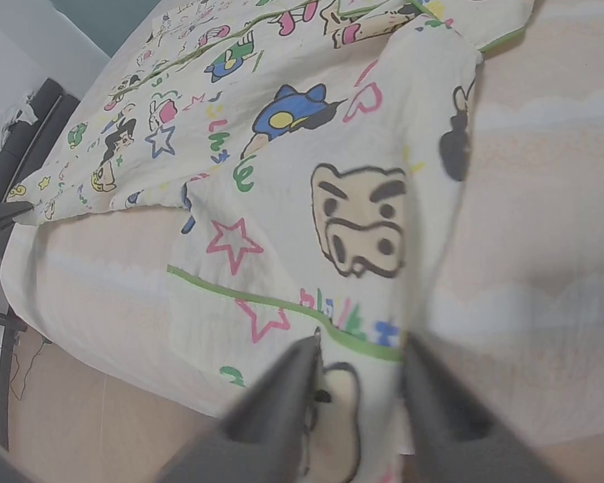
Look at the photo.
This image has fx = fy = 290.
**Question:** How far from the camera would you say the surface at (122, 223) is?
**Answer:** 20.9 centimetres

